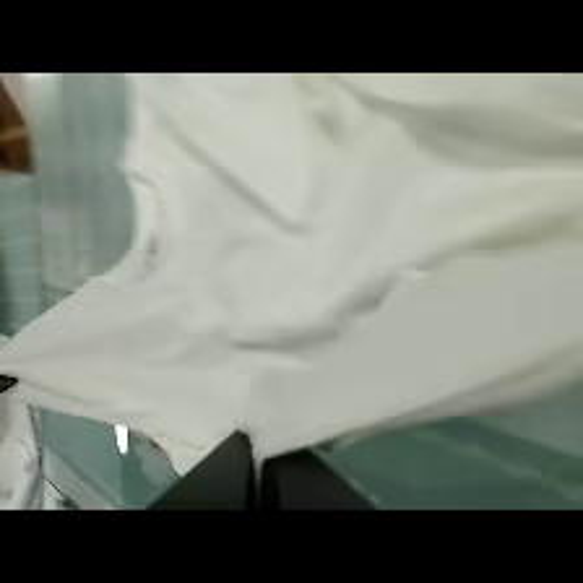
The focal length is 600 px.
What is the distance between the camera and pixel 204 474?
149mm

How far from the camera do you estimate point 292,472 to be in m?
0.152

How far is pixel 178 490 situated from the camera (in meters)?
0.140

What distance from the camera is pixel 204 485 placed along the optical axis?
14.3cm

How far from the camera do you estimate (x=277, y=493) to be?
154 millimetres

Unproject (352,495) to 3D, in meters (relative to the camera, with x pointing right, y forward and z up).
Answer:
(0.023, 0.136, -0.039)

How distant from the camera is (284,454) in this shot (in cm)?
16.5

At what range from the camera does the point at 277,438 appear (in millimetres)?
182

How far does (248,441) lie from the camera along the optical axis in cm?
17.7

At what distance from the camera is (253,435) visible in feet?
0.601
